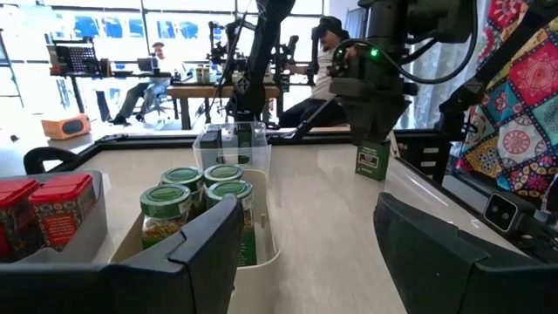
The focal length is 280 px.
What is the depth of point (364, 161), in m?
0.606
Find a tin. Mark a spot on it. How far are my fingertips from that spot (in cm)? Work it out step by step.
Where the fingertips would meet: pixel (307, 211), depth: about 11.0 cm
Tin: pixel (372, 160), depth: about 58.9 cm
Forward = object depth - fingertip depth = 58.9 - 11.0 = 47.9 cm
Right of the fingertips: about 18.0 cm
Down from the fingertips: about -2.2 cm
Total distance = sqrt(forward^2 + right^2 + down^2) = sqrt(47.9^2 + 18.0^2 + (-2.2)^2) = 51.2 cm
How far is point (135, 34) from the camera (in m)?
3.114
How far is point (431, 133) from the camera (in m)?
0.866
